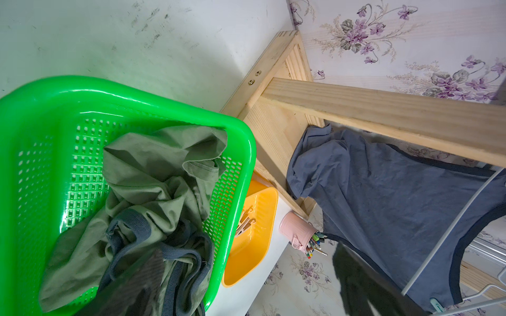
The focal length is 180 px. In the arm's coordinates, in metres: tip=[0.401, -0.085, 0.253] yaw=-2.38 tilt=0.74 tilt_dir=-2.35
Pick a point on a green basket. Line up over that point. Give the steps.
Green basket: pixel (66, 100)
Where the gripper would land: (141, 142)
Offset right in the picture: about -0.052 m
Offset up in the picture: about 0.065 m
Picture right, in the arm's axes = (cos(yaw), sin(yaw)) = (cos(-2.38), sin(-2.38)) = (-0.724, -0.690)
Picture up, in the arm's axes = (-sin(yaw), cos(yaw)) = (0.690, -0.724)
Move = offset right * picture right + offset up * picture up = -0.052 * (-0.724, -0.690) + 0.065 * (0.690, -0.724) = (0.082, -0.011) m
Target = tip + move = (0.401, -0.085) + (0.082, -0.011) = (0.483, -0.096) m
Distance to move = sqrt(0.082^2 + (-0.011)^2) = 0.083 m
Already lined up (within 0.02 m)? 0.083 >= 0.02, so no
